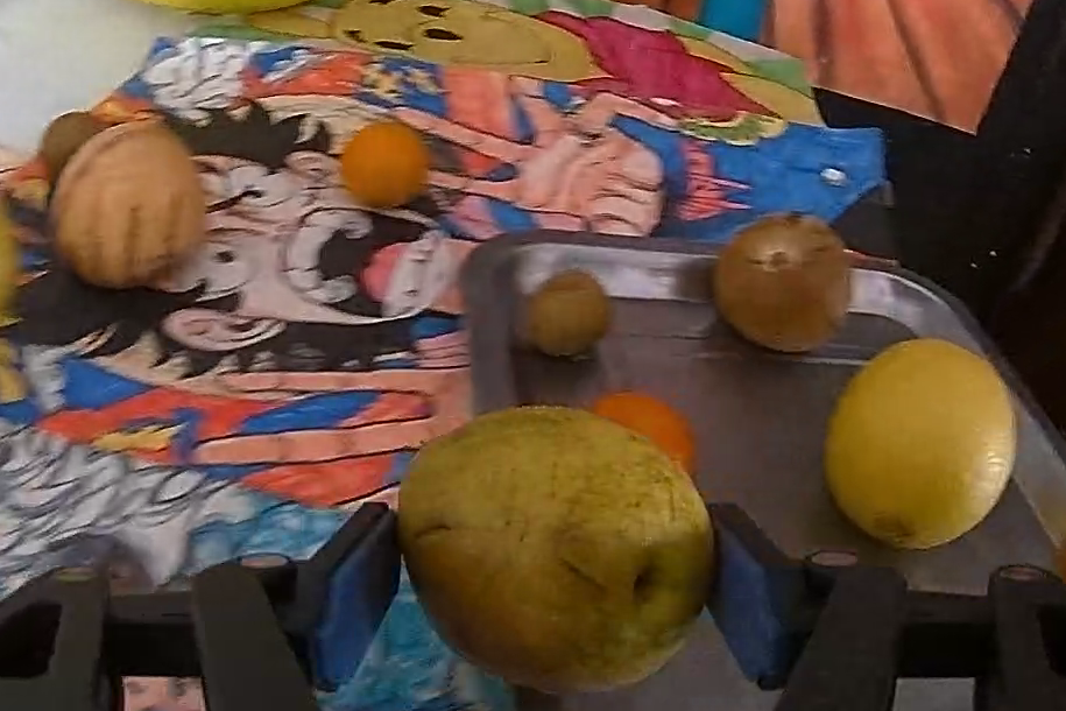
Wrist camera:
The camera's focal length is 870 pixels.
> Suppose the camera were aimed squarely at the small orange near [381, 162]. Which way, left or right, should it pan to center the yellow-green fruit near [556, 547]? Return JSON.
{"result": "right"}
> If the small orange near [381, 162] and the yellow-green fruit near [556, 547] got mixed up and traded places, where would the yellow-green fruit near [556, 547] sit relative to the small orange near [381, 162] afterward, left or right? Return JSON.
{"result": "left"}
